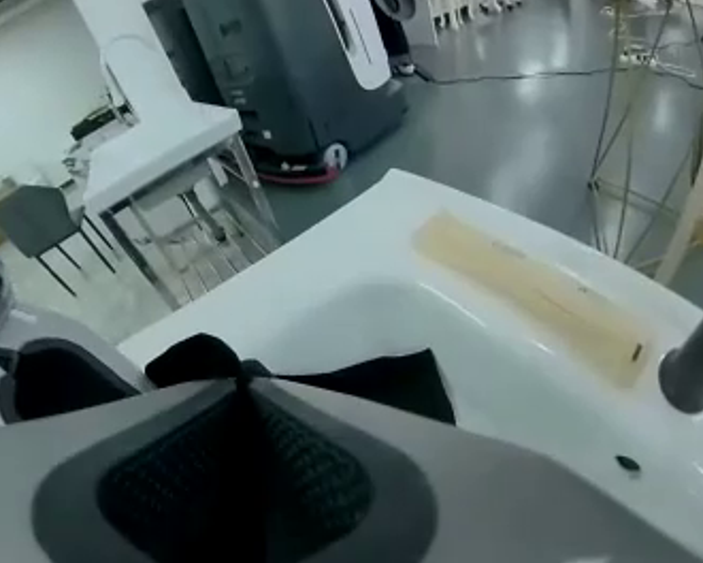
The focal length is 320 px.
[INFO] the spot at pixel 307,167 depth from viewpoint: 4.2 ft
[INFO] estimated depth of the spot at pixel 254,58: 3.3 ft
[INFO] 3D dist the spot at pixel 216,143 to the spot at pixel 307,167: 1.8 ft
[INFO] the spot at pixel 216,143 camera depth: 2.5 ft
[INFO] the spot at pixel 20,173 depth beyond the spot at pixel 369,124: 4.2 ft
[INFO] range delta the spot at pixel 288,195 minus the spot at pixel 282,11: 1.5 ft
